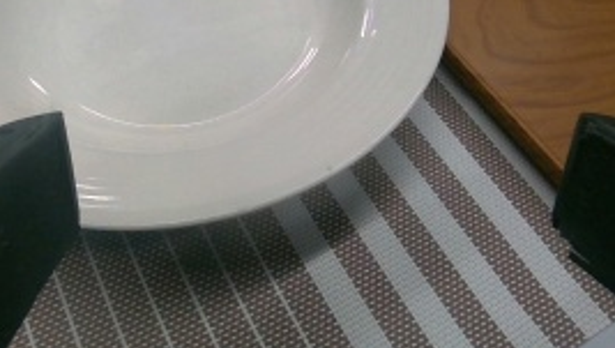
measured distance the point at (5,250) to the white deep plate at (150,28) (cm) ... 15.9
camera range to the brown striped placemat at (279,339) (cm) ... 15.8
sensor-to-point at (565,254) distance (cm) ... 17.9
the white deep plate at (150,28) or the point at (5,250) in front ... point at (5,250)
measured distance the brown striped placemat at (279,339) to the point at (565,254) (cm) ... 10.4
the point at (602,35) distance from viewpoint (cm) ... 22.6
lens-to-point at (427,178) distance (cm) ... 18.9
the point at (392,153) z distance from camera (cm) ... 19.4
